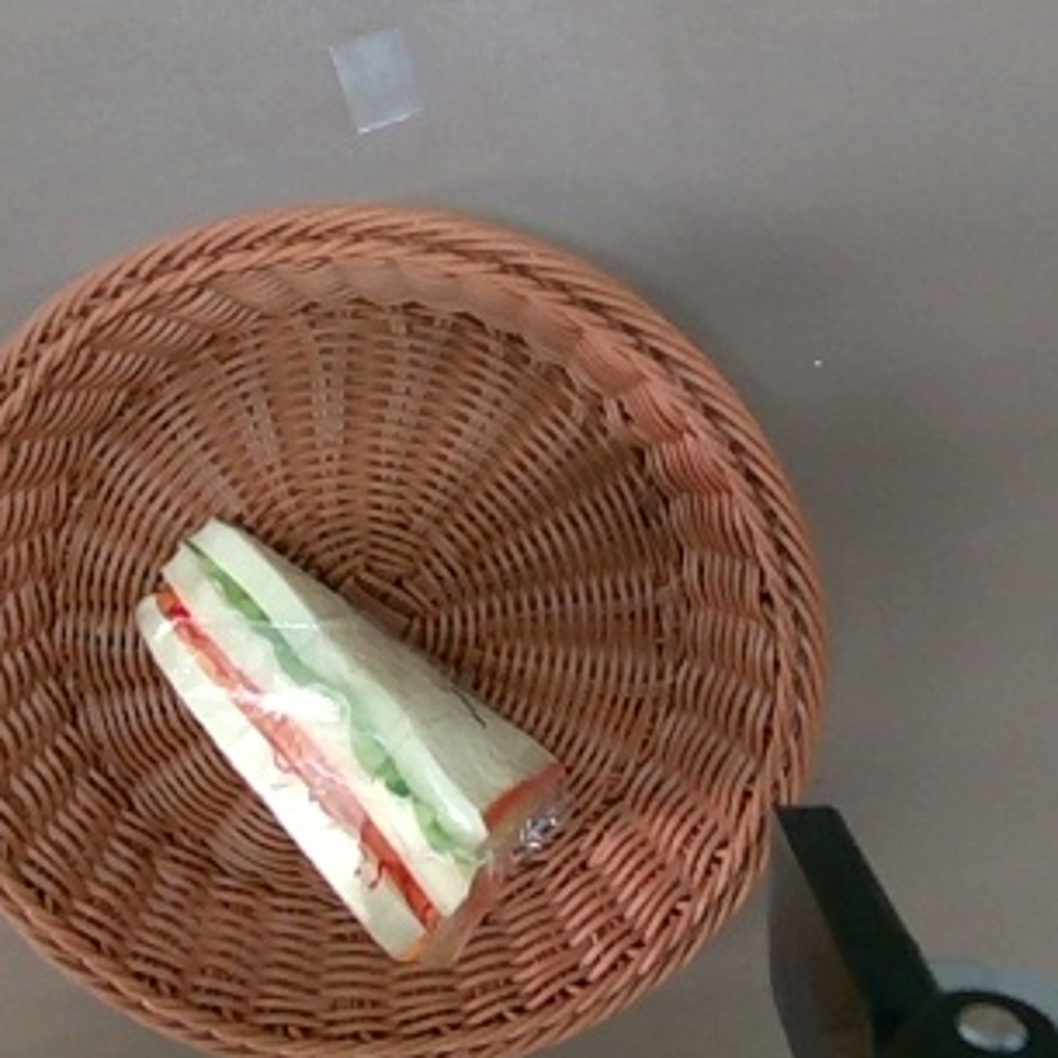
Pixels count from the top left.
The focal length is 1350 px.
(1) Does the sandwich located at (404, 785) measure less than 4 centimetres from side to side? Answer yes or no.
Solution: No.
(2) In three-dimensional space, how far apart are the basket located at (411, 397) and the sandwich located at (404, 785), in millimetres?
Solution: 130
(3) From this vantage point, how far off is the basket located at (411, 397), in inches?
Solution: 17.8
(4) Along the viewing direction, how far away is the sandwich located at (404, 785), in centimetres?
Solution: 37.7
